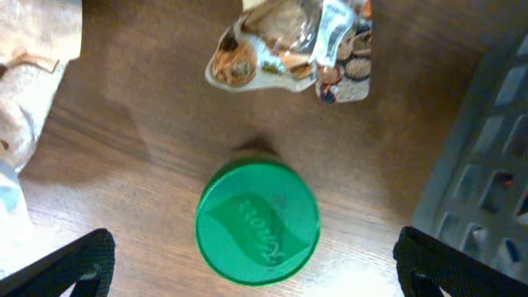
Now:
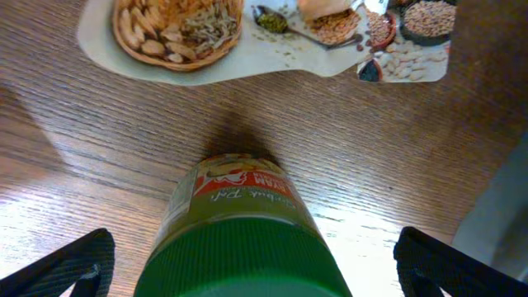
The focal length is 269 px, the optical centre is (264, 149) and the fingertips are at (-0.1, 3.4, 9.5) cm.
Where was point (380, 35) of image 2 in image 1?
[334, 77]
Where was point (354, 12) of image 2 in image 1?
[310, 64]
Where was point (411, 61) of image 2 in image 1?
[350, 90]
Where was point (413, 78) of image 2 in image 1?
[351, 98]
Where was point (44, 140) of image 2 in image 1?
[138, 139]
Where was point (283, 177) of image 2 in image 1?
[281, 160]
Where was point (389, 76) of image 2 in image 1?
[340, 99]
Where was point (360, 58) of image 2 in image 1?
[311, 83]
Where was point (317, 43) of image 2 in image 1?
[292, 77]
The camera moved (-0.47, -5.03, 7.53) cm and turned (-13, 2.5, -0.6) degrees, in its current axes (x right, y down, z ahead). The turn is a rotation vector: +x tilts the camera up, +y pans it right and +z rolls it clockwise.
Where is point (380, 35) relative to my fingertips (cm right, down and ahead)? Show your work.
Match in image 1: (334, 77)
Lens distortion: small
Without the rotation = (334, 77) rotated by (13, -2.5, 0.6) degrees = (329, 8)
Disparity in x = 329 - 380 = -51 px
Pixels from centre = 329 - 264 = 65 px
Depth = (focal length × move right - pixels from centre × move ahead) / disparity = (269 × (-0.47) - 65 × 7.53) / (-51) = (-126.43 - 489.45) / (-51) = -615.88 / (-51) = 12.1 cm
Right of the camera = (x - centre x) × depth / focal length = (380 - 264) × 12.1 / 269 = 5.2 cm
Down from the camera = (y - centre y) × depth / focal length = (35 - 149) × 12.1 / 269 = -5.1 cm
Offset = (right, down, depth) - fingertips = (5.2, -5.1, 12.1) - (-0.1, 3.4, 9.5) = (5.3, -8.5, 2.6) cm
If I closed now, would that point be between the fingertips? no
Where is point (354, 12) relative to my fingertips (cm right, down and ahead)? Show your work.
Match in image 1: (310, 64)
Lens distortion: small
Without the rotation = (310, 64) rotated by (13, -2.5, 0.6) degrees = (303, -8)
Disparity in x = 303 - 354 = -51 px
Pixels from centre = 303 - 264 = 39 px
Depth = (focal length × move right - pixels from centre × move ahead) / disparity = (269 × (-0.47) - 39 × 7.53) / (-51) = (-126.43 - 293.67) / (-51) = -420.1 / (-51) = 8.2 cm
Right of the camera = (x - centre x) × depth / focal length = (354 - 264) × 8.2 / 269 = 2.7 cm
Down from the camera = (y - centre y) × depth / focal length = (12 - 149) × 8.2 / 269 = -4.2 cm
Offset = (right, down, depth) - fingertips = (2.7, -4.2, 8.2) - (-0.1, 3.4, 9.5) = (2.8, -7.6, -1.3) cm
If I closed now, would that point be between the fingertips? no
